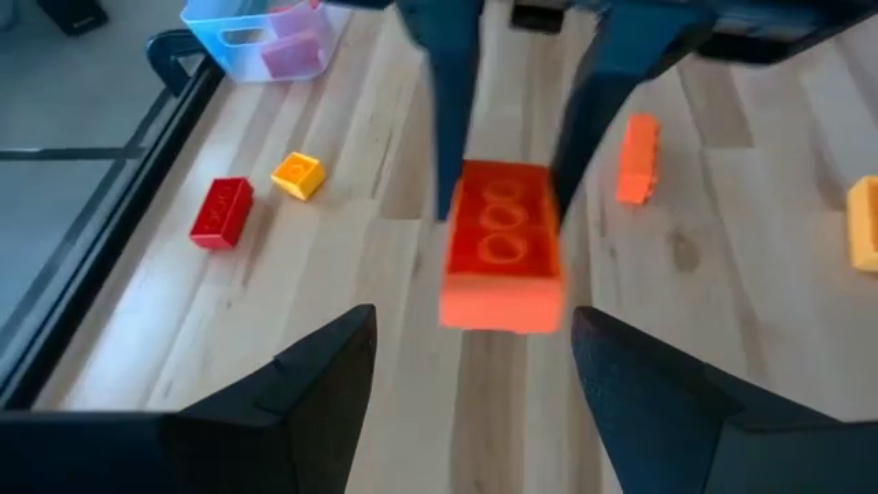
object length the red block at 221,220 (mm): 69
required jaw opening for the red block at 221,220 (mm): 40
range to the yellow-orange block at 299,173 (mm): 393
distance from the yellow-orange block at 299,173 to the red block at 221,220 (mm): 77
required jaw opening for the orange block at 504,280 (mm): 27
